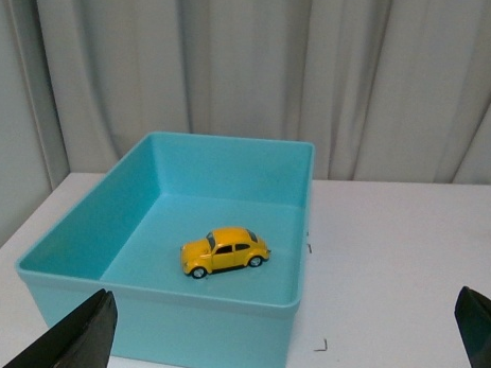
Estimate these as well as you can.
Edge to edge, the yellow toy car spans 1.9 inches.
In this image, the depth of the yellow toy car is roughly 18.6 inches.
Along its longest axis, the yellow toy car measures 3.9 inches.
